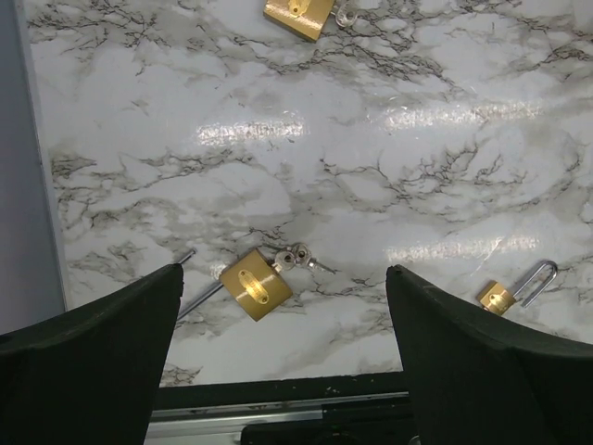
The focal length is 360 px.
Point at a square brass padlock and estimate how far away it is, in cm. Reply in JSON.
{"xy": [252, 280], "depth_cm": 33.5}
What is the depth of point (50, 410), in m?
0.072
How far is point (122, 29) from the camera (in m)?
0.307
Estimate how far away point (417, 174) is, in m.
0.340
